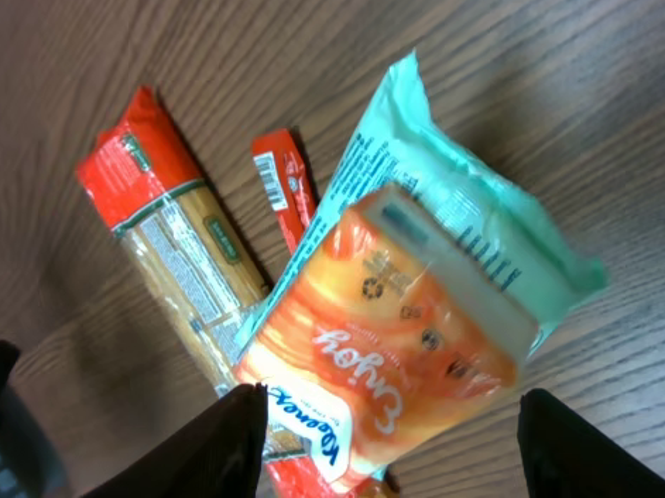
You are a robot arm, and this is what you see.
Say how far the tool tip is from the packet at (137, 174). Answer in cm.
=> 24.6
